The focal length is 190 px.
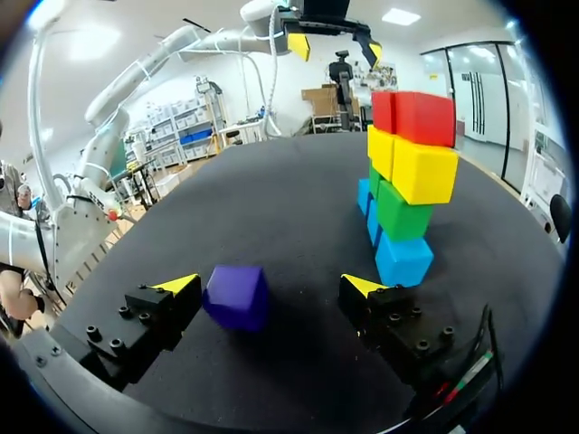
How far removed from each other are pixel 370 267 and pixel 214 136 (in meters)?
4.434

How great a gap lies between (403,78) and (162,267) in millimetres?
5176

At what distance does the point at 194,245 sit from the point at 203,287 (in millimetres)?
63

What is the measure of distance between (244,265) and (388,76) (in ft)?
16.239

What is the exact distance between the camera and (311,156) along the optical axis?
37.8 cm

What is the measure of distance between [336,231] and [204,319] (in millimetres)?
131

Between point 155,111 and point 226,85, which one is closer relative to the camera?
point 226,85

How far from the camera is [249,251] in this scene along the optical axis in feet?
0.540

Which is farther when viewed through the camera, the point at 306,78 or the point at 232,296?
the point at 306,78

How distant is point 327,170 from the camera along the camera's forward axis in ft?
0.983

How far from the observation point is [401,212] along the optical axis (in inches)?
3.61

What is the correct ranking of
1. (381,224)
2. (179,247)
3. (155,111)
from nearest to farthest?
(381,224) → (179,247) → (155,111)

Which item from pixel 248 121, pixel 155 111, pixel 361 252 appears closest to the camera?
pixel 361 252

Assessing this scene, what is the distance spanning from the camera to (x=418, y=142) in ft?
0.255

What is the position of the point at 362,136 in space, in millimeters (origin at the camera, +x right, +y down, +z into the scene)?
(247, -213, 487)

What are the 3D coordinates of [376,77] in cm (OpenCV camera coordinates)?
(225.5, -301.1, 310.0)

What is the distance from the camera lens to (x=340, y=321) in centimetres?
9.5

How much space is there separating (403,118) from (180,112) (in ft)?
16.576

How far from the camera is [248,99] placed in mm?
3691

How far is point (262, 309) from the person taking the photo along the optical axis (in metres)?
0.101

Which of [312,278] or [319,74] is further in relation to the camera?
[319,74]

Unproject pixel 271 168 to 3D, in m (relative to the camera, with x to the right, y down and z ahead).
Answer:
(-0.009, -0.078, 0.353)

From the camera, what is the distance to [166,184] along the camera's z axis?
8.513 feet
